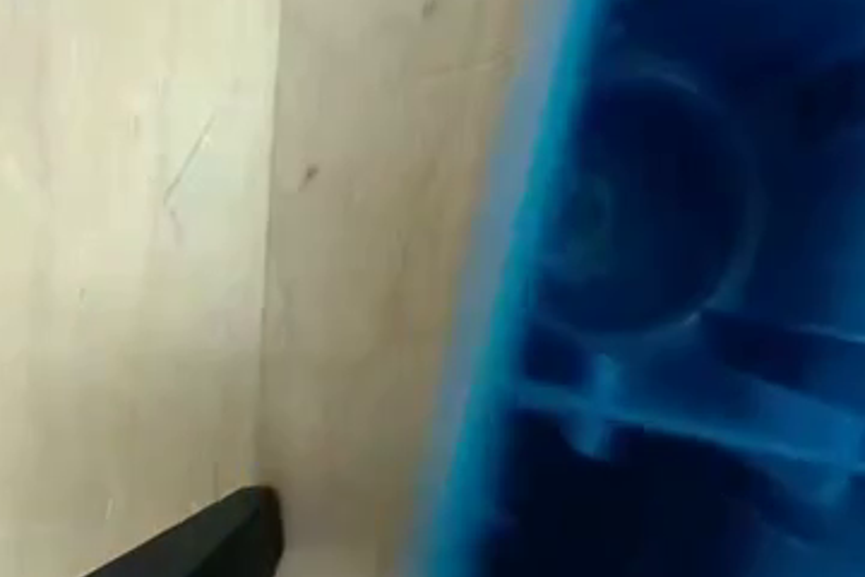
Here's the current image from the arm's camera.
pointing at the blue block at pixel (x=801, y=126): required horizontal and vertical move
No need to be exact.
Answer:
right: 3 cm / up: 5 cm
